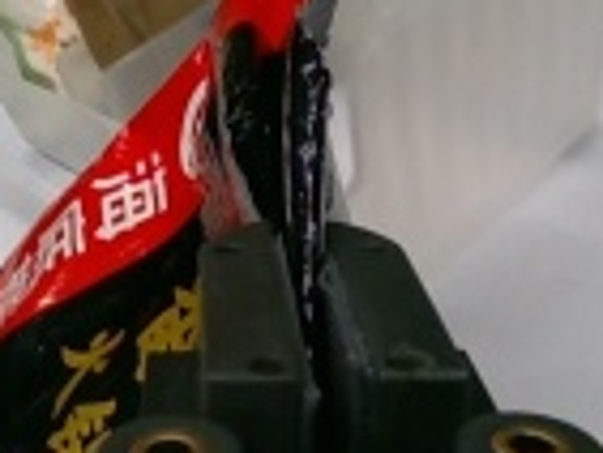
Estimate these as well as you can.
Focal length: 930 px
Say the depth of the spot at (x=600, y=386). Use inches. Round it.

10 in

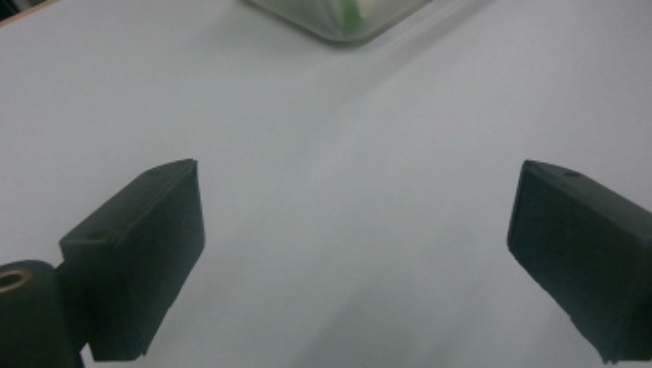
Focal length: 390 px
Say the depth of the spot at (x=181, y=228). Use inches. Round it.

4 in

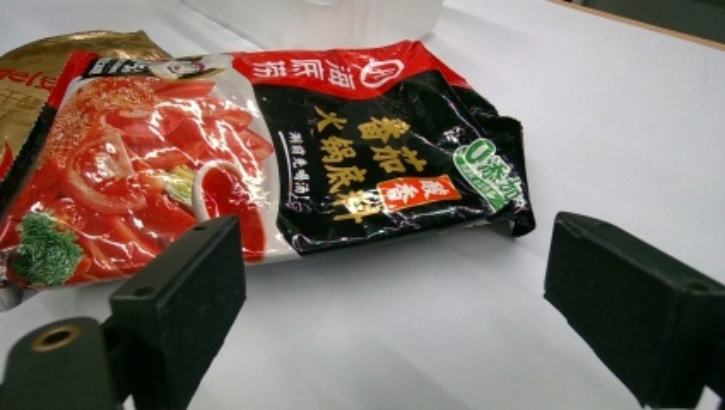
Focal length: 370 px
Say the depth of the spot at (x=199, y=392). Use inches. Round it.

5 in

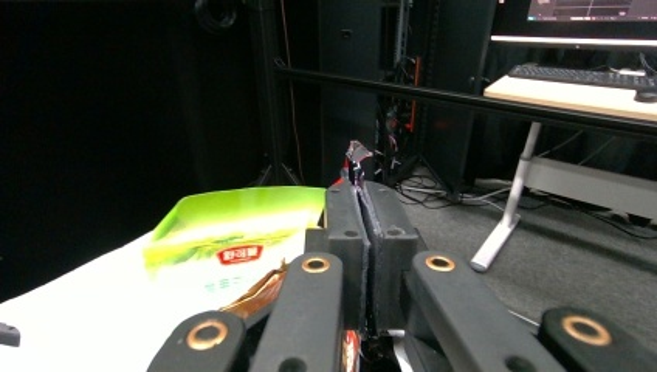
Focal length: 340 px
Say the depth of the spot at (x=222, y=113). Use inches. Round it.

55 in

